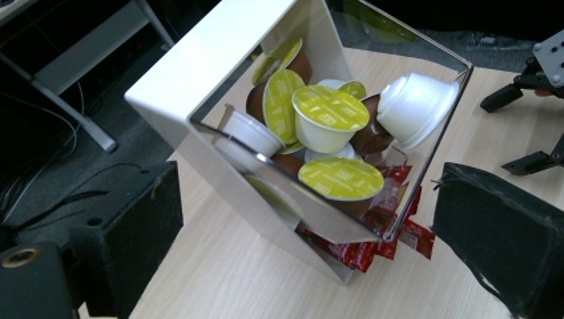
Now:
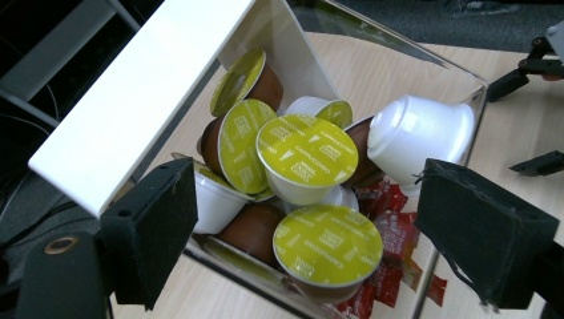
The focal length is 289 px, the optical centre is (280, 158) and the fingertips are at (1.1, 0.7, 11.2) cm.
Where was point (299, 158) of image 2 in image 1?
[324, 111]
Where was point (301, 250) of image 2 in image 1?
[320, 179]
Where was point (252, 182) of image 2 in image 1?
[284, 134]
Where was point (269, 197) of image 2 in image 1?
[294, 151]
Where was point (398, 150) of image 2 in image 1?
[399, 110]
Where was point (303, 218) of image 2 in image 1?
[322, 163]
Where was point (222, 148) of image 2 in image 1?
[266, 100]
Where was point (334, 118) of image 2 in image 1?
[352, 95]
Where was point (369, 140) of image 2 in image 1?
[378, 106]
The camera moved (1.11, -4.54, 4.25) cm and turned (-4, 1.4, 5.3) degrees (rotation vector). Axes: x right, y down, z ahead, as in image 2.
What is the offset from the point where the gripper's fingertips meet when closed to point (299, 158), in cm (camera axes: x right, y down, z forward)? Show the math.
In image 1: (324, 111)
Lens distortion: small
With the camera's turn undone = (324, 111) rotated by (4, -1.4, -5.3) degrees = (312, 87)
Disparity in y = 87 - 158 = -71 px
Pixels from centre = 87 - 158 = -71 px
Depth = (focal length * move down - pixels from centre * move ahead) / disparity = (289 * (-4.54) - (-71) * 4.25) / (-71) = (-1312.06 - (-301.75)) / (-71) = -1010.31 / (-71) = 14.2 cm
Right of the camera = (x - centre x) * depth / focal length = (299 - 280) * 14.2 / 289 = 0.9 cm
Down from the camera = (y - centre y) * depth / focal length = (158 - 158) * 14.2 / 289 = 0.0 cm
From the fingertips = (right, down, depth) - fingertips = (0.9, 0.0, 14.2) - (1.1, 0.7, 11.2) = (-0.2, -0.7, 3.0) cm
Between the fingers? no
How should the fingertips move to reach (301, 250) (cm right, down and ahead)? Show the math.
In image 1: (320, 179)
Lens distortion: small
With the camera's turn undone = (320, 179) rotated by (4, -1.4, -5.3) degrees = (314, 155)
Disparity in y = 155 - 250 = -95 px
Pixels from centre = 155 - 158 = -3 px
Depth = (focal length * move down - pixels from centre * move ahead) / disparity = (289 * (-4.54) - (-3) * 4.25) / (-95) = (-1312.06 - (-12.75)) / (-95) = -1299.31 / (-95) = 13.7 cm
Right of the camera = (x - centre x) * depth / focal length = (301 - 280) * 13.7 / 289 = 1.0 cm
Down from the camera = (y - centre y) * depth / focal length = (250 - 158) * 13.7 / 289 = 4.4 cm
From the fingertips = (right, down, depth) - fingertips = (1.0, 4.4, 13.7) - (1.1, 0.7, 11.2) = (-0.1, 3.7, 2.5) cm
Between the fingers? no
